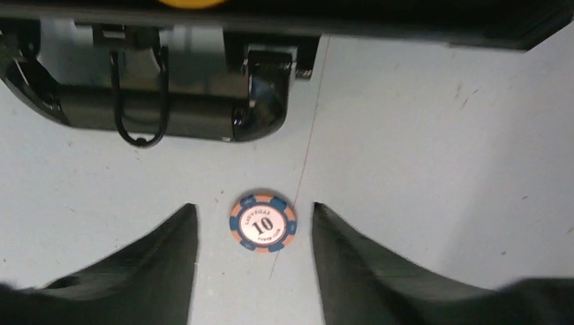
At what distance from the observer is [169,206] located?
226 millimetres

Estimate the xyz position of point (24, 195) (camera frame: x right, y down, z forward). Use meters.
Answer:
(-0.168, 0.021, 0.228)

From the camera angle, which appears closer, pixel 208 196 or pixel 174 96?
pixel 174 96

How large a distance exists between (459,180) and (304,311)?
12.9 centimetres

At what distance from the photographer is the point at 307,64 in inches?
5.82

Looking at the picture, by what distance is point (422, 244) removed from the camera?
23.0 centimetres

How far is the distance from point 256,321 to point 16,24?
0.222 m

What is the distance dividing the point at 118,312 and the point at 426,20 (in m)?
0.131

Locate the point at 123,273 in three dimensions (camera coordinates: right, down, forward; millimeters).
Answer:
(-34, 23, 76)

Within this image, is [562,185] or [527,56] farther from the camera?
[562,185]

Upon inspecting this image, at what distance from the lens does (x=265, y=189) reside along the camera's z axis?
0.220 m

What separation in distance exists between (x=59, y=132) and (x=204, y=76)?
0.094 metres

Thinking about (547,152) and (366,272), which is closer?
(366,272)

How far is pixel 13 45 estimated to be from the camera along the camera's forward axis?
0.151 m

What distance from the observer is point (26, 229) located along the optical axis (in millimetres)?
238

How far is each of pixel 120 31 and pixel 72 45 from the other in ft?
0.232

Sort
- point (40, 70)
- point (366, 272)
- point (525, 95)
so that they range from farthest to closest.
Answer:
1. point (525, 95)
2. point (40, 70)
3. point (366, 272)

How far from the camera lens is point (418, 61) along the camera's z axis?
18.9 cm

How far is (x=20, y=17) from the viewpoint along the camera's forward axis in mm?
138

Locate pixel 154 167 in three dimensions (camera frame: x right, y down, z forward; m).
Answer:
(-0.078, 0.003, 0.217)

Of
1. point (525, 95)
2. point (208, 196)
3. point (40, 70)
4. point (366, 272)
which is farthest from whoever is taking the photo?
point (208, 196)

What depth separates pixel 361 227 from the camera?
8.94 inches

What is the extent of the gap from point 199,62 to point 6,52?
0.280ft
